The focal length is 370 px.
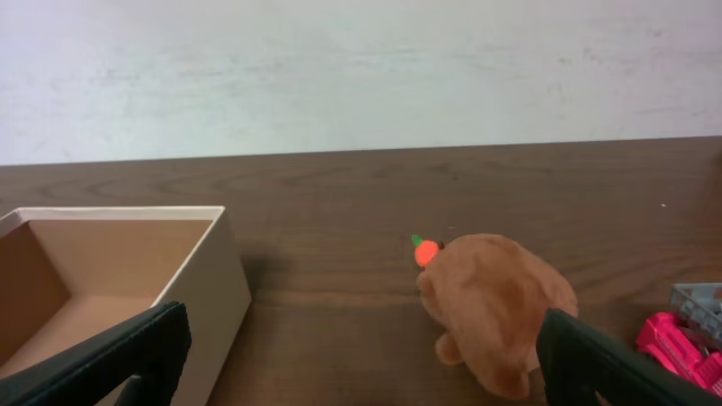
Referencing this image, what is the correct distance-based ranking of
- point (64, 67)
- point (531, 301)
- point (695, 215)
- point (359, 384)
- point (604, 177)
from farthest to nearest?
point (64, 67) → point (604, 177) → point (695, 215) → point (359, 384) → point (531, 301)

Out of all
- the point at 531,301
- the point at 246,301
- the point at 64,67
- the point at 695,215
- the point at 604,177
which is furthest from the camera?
the point at 64,67

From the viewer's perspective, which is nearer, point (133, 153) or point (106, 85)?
point (106, 85)

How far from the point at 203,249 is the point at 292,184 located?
0.28m

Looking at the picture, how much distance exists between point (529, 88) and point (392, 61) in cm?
21.2

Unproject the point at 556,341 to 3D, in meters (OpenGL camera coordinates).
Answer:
(0.047, -0.033, -0.087)

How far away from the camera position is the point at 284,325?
0.31 m

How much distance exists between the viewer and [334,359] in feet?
0.91

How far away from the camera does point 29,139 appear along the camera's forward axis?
626 millimetres

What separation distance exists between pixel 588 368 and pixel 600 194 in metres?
0.46

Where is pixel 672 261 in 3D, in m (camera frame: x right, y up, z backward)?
(0.299, -0.057, -0.344)

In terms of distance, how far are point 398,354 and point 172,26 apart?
53.4 centimetres

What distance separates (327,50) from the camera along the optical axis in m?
0.53

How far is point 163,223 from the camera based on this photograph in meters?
0.29

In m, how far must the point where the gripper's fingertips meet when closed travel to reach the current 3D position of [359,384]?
0.19

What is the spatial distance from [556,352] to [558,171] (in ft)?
1.59

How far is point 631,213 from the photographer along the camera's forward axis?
16.22 inches

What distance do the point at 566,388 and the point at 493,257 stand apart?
161 millimetres

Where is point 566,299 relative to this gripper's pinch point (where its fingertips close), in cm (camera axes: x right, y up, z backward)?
(12.9, -2.6, -12.9)

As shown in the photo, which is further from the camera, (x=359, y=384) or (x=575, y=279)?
(x=575, y=279)

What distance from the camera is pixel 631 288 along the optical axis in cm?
31.8

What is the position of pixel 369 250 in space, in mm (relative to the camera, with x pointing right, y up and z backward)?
(12, -52, -386)

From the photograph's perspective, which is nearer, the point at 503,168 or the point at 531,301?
the point at 531,301

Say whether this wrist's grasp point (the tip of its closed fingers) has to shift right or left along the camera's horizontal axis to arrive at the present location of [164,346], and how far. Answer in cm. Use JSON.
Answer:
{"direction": "left", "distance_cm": 4.5}

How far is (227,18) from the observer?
51.4cm

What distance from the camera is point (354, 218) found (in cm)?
44.0

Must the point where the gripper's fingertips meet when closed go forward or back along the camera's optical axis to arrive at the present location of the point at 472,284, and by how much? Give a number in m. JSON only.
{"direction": "forward", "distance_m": 0.145}
